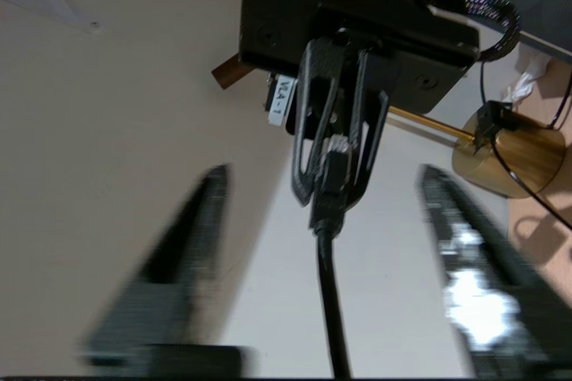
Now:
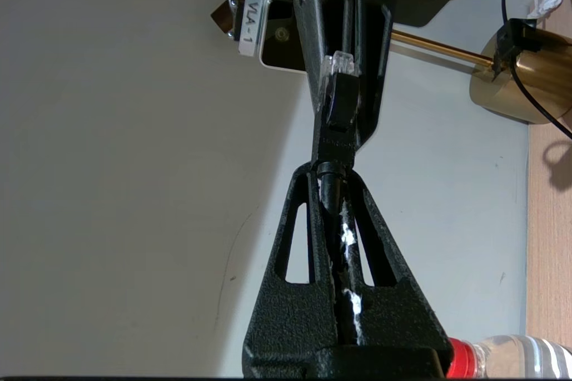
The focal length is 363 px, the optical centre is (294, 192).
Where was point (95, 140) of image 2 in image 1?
[79, 181]
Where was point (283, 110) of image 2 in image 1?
[273, 167]
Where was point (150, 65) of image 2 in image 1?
[145, 113]
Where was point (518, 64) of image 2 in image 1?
[498, 141]
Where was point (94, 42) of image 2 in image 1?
[92, 87]
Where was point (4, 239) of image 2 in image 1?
out of view
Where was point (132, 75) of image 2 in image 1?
[126, 120]
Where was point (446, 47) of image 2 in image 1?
[430, 121]
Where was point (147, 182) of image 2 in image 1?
[126, 228]
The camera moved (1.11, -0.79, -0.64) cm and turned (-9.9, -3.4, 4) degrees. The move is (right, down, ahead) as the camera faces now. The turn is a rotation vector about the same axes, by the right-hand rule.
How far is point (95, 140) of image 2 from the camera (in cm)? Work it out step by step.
Match in image 1: (79, 181)
Lens distortion: small
With the camera's turn undone = (79, 181) rotated by (9.9, 3.4, -4) degrees = (102, 133)
Parallax in x = 102 - 95 = 7 px, too small to triangulate
Estimated depth ≈ 47.1 cm
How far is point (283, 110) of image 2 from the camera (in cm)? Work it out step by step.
Match in image 1: (273, 167)
Lens distortion: small
With the camera's turn undone = (273, 167) rotated by (9.9, 3.4, -4) degrees = (290, 104)
Parallax in x = 290 - 283 = 7 px, too small to triangulate
Estimated depth ≈ 52.3 cm
